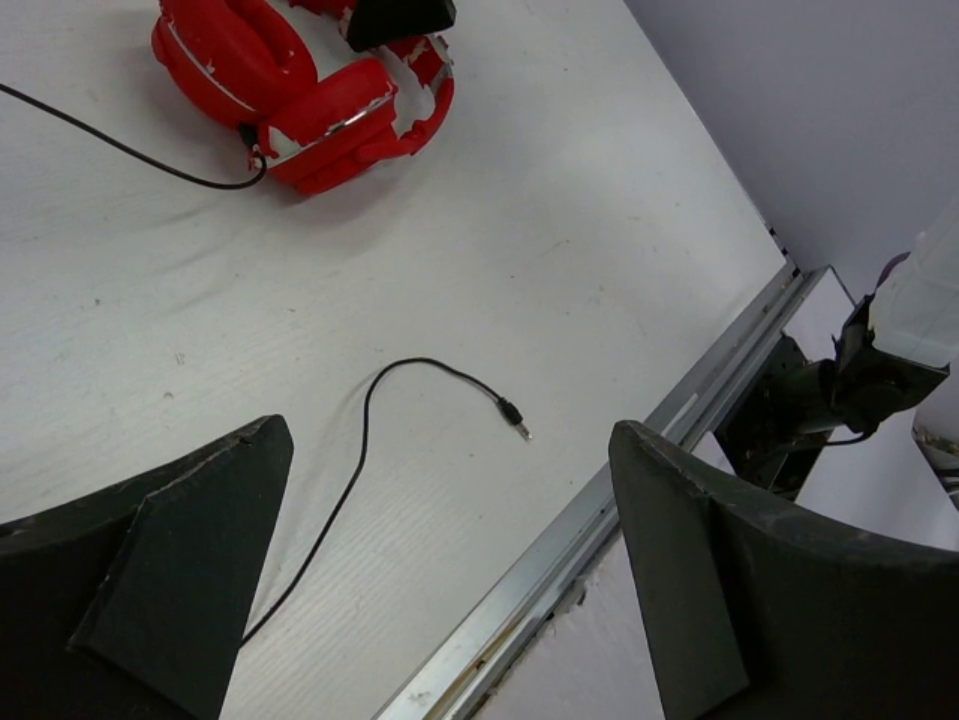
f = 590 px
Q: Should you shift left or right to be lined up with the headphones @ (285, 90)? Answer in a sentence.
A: Aligning the TCP with the headphones @ (285, 90) requires a shift to the left.
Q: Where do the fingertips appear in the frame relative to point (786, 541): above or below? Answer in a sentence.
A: The fingertips appear above point (786, 541) in the frame.
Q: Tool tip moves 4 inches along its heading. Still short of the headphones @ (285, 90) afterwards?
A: yes
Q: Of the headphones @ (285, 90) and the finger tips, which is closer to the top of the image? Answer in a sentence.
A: The headphones @ (285, 90) is nearer the top of the image than the finger tips.
